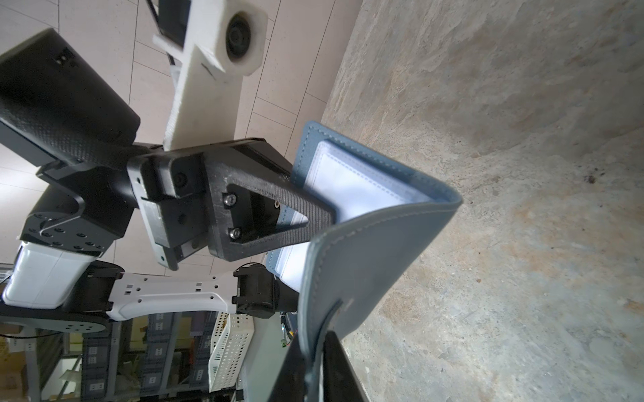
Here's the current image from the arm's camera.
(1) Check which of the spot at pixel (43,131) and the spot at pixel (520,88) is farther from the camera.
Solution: the spot at pixel (520,88)
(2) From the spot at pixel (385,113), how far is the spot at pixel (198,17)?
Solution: 0.337 m
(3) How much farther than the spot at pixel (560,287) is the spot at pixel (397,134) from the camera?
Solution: 0.175 m
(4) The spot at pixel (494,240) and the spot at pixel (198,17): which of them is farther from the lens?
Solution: the spot at pixel (494,240)
